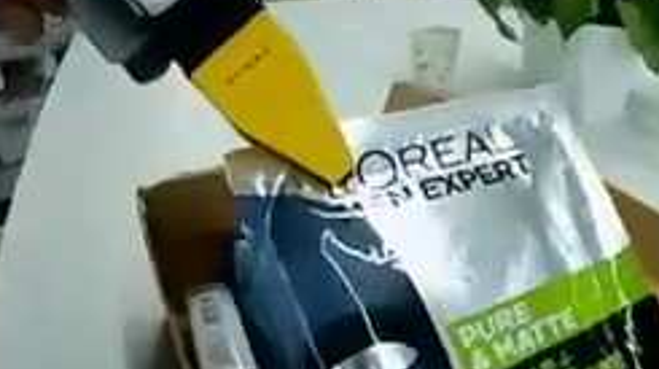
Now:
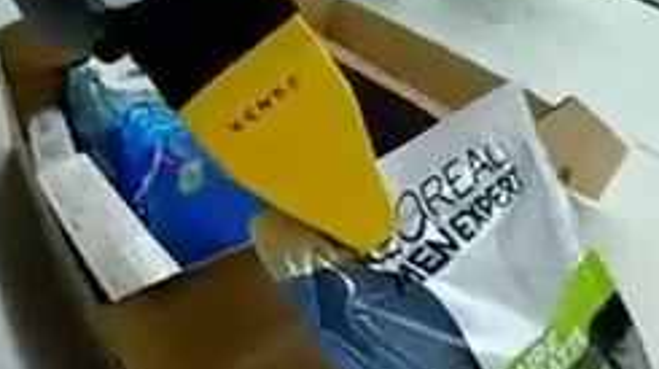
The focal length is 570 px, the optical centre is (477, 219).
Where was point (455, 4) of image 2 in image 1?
[639, 131]
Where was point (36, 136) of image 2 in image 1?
[199, 326]
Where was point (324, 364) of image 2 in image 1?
out of view
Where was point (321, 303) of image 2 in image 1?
moved
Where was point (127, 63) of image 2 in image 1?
hidden
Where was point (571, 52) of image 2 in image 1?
out of view
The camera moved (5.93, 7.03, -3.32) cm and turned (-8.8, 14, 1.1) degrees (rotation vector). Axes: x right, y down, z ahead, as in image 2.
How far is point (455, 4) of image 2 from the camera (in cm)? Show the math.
In image 1: (639, 131)
Lens distortion: too large to triangulate
Depth ≈ 71.9 cm
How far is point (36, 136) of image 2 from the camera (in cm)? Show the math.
In image 1: (199, 326)
Lens distortion: too large to triangulate
Depth ≈ 26.2 cm
